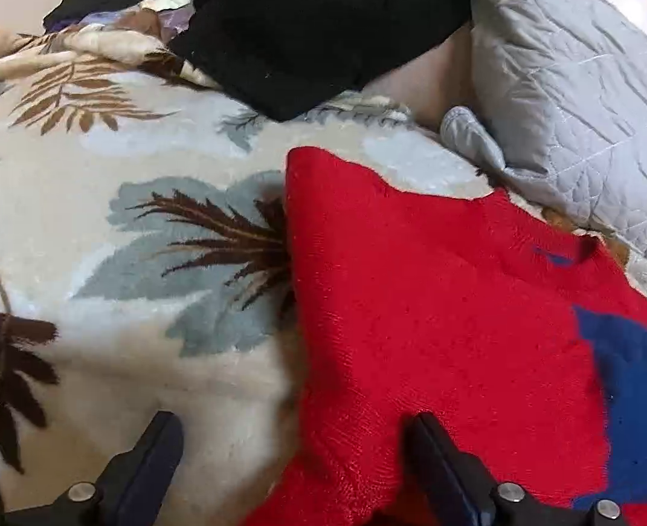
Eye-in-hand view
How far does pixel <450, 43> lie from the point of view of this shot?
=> roughly 36.9 centimeters
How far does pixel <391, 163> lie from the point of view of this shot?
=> roughly 28.0 centimeters
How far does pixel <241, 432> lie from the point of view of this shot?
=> roughly 10.7 centimeters
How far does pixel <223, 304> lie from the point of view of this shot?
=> roughly 14.1 centimeters
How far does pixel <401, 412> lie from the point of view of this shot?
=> roughly 10.5 centimeters
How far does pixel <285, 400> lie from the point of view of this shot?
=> roughly 12.0 centimeters
